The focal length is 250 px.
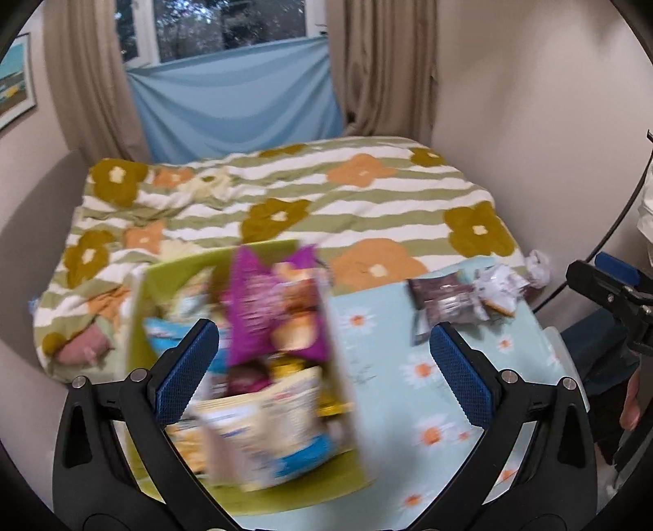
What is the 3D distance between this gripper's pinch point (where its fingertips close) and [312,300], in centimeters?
13.8

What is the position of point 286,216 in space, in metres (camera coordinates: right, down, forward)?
(-0.134, -0.121, 0.846)

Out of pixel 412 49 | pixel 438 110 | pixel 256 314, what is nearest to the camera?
pixel 256 314

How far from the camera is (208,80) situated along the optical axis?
3.409ft

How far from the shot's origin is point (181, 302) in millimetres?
294

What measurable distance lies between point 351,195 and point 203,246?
0.55m

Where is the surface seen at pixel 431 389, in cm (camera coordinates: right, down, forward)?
(15.0, 19.5, 29.6)

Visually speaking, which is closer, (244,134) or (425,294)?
(425,294)

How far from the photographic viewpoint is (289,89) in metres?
1.21

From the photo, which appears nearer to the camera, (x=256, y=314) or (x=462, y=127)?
(x=256, y=314)

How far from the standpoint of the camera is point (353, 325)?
0.38 meters

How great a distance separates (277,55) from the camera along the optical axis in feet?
3.42

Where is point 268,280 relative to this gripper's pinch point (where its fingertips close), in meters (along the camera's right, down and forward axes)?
(-0.058, -0.006, 0.119)

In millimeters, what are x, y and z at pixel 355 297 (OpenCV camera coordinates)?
(50, 75, 417)

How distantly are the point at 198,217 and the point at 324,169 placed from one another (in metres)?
0.55

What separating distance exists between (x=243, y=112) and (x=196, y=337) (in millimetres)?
1492

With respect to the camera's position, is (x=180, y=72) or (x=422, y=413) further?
(x=180, y=72)

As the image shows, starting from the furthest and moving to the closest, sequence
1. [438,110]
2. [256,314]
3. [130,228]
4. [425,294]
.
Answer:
[438,110] > [130,228] > [425,294] > [256,314]

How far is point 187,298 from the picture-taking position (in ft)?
0.96

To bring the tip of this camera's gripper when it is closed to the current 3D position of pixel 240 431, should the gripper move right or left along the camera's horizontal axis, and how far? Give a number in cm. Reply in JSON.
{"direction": "left", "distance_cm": 7.1}

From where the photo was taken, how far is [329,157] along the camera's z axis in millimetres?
1067

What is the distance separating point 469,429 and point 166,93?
69.63 inches

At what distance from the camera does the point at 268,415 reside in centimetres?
17.8

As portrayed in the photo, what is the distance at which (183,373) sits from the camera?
7.0cm

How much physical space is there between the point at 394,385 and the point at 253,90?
147.7cm

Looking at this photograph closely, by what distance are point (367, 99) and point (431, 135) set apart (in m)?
0.51

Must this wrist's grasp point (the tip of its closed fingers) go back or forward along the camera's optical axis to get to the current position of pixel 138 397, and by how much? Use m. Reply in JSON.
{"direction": "back", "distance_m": 0.082}
